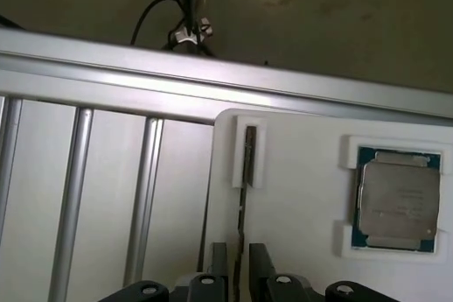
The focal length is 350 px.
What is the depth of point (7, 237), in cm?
18.7
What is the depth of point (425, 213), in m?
0.179
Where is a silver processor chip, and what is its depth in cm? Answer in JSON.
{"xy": [400, 187], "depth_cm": 17.9}
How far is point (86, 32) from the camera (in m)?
1.041
